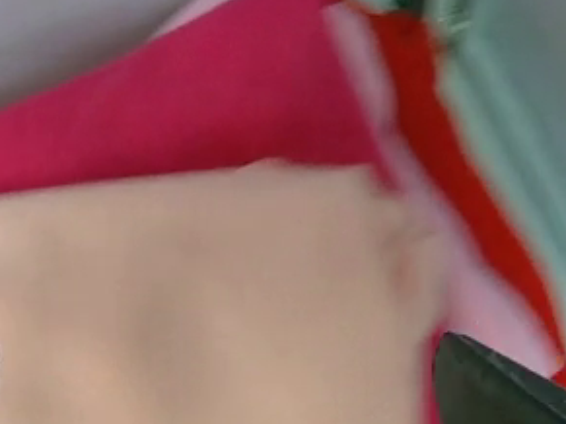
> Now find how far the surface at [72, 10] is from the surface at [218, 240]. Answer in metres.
0.092 m
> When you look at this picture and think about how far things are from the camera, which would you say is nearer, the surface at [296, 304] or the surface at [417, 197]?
the surface at [296, 304]
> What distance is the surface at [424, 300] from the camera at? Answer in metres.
0.211 m
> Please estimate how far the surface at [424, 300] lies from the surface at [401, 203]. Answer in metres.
0.028 m
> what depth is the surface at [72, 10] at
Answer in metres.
0.243 m
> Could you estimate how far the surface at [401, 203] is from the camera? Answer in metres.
0.215 m
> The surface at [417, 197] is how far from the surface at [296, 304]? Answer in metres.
0.059 m
